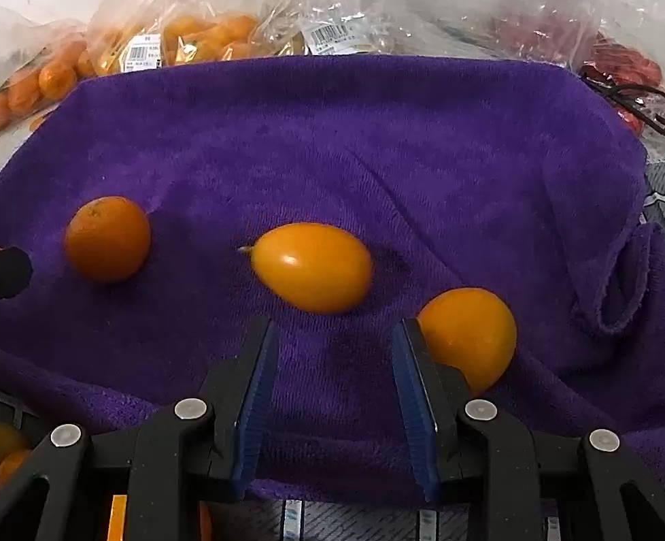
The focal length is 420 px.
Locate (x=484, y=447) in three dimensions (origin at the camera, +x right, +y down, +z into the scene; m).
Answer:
(0.028, 0.034, 0.071)

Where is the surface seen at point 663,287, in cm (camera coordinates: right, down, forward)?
(11.5, 1.0, 11.2)

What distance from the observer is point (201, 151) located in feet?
0.740

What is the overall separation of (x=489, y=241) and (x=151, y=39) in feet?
0.944

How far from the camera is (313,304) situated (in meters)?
0.143

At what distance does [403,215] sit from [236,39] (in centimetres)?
20.0

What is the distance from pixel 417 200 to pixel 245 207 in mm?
81

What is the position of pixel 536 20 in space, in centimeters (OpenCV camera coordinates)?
(12.1, -14.3, 19.2)

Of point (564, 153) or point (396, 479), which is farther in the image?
point (564, 153)

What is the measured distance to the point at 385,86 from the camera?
8.60 inches

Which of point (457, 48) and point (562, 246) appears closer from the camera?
point (562, 246)

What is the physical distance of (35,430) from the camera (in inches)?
5.31

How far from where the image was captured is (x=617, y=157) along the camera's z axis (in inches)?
6.04

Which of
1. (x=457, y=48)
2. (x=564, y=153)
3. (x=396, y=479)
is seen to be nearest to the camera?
(x=396, y=479)

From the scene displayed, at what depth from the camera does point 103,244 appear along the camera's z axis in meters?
0.155

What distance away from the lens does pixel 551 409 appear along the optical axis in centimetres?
11.9

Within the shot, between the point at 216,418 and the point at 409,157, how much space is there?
0.547 ft

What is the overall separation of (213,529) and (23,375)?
0.270ft

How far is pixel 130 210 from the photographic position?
0.165m

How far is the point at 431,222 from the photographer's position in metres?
0.178

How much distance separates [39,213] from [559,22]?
1.080 ft

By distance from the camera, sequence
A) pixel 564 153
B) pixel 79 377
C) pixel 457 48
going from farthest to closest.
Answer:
1. pixel 457 48
2. pixel 564 153
3. pixel 79 377

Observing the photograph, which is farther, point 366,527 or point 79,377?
point 79,377
